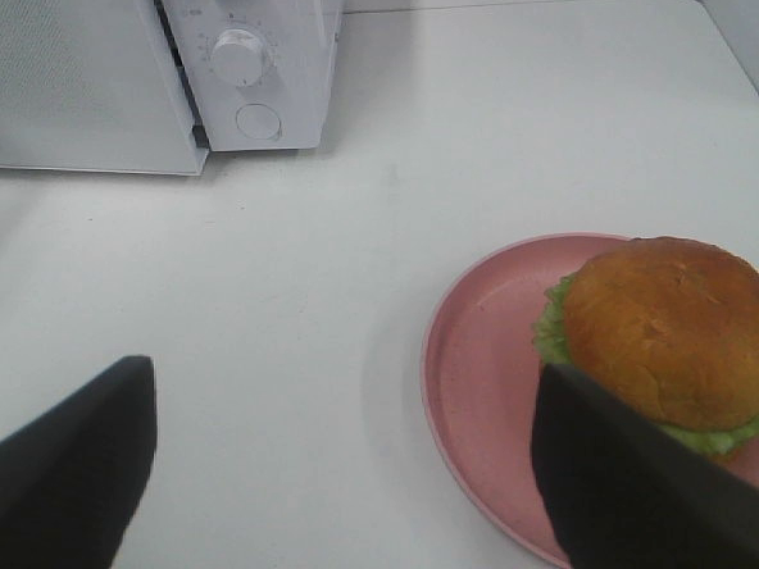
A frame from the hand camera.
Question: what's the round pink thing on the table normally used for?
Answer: serving food

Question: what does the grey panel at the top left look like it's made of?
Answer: It looks like metal.

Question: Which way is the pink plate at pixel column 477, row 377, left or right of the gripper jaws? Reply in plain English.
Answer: Measured against the claw, the pink plate at pixel column 477, row 377 lies right.

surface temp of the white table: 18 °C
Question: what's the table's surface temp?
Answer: 18 °C

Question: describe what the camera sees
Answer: A burger-like bun with green leafy edges sits on a pink plate on a white surface, with a grey appliance with a knob at the back and dark gripper fingers in front.

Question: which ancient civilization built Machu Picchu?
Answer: The Inca built Machu Picchu.

